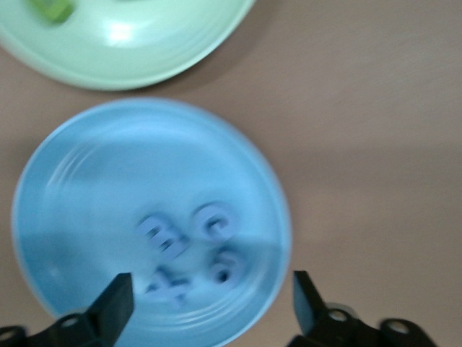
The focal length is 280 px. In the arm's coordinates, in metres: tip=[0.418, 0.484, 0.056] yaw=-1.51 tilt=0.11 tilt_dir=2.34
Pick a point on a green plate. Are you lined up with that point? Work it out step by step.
Green plate: at (114, 45)
Where the gripper would land: (223, 240)
Error right in the image ~ -0.076 m
Error up in the image ~ 0.144 m
Image right, in the arm's axes = (cos(yaw), sin(yaw)) = (cos(-1.51), sin(-1.51)) = (0.061, -0.998)
Image up, in the arm's axes = (-sin(yaw), cos(yaw)) = (0.998, 0.061)
Move = error right * image right + error up * image up = -0.076 * (0.061, -0.998) + 0.144 * (0.998, 0.061) = (0.139, 0.085) m
New position = tip + move = (0.418, 0.484) + (0.139, 0.085) = (0.557, 0.569) m
Length of the move = sqrt(0.139**2 + 0.085**2) = 0.163 m
Lined up (within 0.02 m)? 0.163 >= 0.02, so no
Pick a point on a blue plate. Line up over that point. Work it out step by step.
Blue plate: at (132, 163)
Where the gripper would land: (223, 240)
Error right in the image ~ -0.070 m
Error up in the image ~ 0.059 m
Image right, in the arm's axes = (cos(yaw), sin(yaw)) = (cos(-1.51), sin(-1.51)) = (0.061, -0.998)
Image up, in the arm's axes = (-sin(yaw), cos(yaw)) = (0.998, 0.061)
Move = error right * image right + error up * image up = -0.070 * (0.061, -0.998) + 0.059 * (0.998, 0.061) = (0.055, 0.073) m
New position = tip + move = (0.418, 0.484) + (0.055, 0.073) = (0.473, 0.557) m
Length of the move = sqrt(0.055**2 + 0.073**2) = 0.091 m
Already lined up (within 0.02 m)? 0.091 >= 0.02, so no
